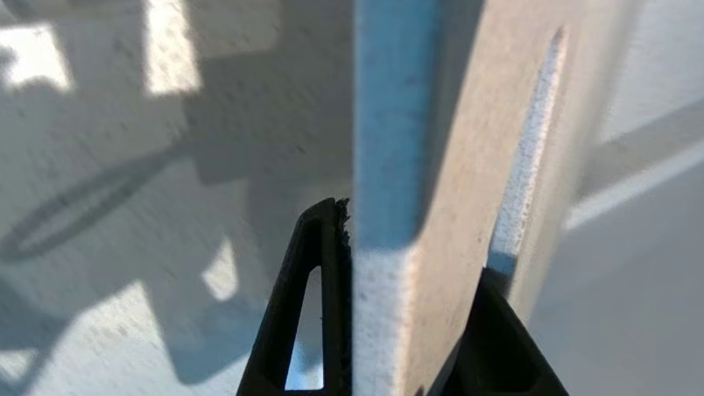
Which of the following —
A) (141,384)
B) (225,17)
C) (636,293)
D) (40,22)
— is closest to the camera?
(40,22)

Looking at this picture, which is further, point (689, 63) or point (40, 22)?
point (689, 63)

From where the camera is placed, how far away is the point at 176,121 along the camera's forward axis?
0.233 meters

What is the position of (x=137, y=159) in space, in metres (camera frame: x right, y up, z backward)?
(-0.089, 0.016, -0.230)

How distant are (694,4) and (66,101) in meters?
0.387

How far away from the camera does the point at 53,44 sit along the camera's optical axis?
188mm

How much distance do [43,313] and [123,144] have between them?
82 mm

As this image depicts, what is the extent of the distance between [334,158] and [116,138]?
0.366ft

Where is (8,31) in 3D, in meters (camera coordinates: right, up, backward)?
(-0.111, 0.054, -0.179)

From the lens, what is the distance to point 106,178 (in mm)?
224

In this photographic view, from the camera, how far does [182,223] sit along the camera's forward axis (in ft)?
0.854

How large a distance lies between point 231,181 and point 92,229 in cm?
6.6

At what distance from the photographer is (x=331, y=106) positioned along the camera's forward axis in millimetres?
276

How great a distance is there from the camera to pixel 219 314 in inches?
12.01

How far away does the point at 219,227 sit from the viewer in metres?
0.275

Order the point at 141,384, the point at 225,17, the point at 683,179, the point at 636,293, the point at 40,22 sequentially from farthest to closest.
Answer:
the point at 683,179, the point at 636,293, the point at 141,384, the point at 225,17, the point at 40,22

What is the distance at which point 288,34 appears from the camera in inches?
9.58

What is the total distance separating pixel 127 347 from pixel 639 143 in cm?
38.3

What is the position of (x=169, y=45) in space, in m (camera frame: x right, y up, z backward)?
(-0.070, 0.058, -0.215)

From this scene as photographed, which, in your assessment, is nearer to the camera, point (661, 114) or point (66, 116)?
point (66, 116)

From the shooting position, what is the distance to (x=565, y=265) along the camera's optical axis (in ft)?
1.355

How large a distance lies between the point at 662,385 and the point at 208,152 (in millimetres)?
306

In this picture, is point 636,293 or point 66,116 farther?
point 636,293
